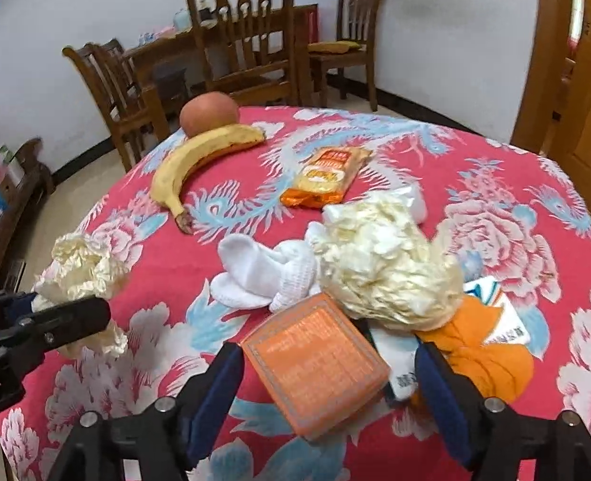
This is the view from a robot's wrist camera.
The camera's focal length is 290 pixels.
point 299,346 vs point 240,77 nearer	Point 299,346
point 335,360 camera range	10.4 cm
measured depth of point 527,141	97.3 cm
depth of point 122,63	136.3 cm
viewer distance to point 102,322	11.6 cm
